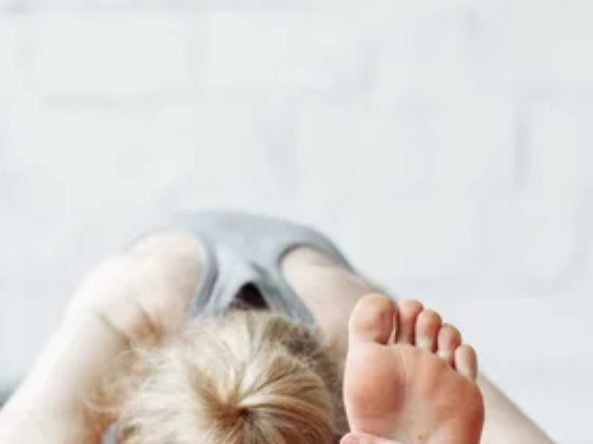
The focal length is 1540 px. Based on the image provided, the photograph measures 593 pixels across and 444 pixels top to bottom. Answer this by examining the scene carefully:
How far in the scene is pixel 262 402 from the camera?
4.98 feet

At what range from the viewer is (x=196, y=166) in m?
3.44

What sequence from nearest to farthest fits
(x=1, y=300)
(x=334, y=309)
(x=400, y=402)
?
(x=400, y=402), (x=334, y=309), (x=1, y=300)

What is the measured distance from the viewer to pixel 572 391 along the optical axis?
3485 mm

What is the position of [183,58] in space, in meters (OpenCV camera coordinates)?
(-0.25, -0.37, 3.44)

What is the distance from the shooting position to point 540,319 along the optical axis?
3473mm

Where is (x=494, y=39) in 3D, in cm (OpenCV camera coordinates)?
(44, -40, 346)

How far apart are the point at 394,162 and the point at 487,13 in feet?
1.28

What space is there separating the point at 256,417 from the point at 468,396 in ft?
0.84

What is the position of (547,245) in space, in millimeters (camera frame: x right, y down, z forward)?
(555, 53, 3467)

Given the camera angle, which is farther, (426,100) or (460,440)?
(426,100)

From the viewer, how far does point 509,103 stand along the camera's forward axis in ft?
11.4

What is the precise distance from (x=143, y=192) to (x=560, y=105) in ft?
3.10

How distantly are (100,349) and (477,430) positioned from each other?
53 centimetres

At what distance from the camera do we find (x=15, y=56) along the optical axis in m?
3.44

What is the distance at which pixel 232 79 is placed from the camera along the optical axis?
11.3ft

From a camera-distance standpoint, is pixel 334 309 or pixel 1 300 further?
pixel 1 300

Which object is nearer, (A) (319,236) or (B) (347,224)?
(A) (319,236)

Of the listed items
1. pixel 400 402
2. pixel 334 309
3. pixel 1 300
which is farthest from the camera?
pixel 1 300

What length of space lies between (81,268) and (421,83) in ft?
2.83

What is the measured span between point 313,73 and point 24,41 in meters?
0.65

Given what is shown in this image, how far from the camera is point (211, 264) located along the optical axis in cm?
186

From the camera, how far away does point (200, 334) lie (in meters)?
1.65
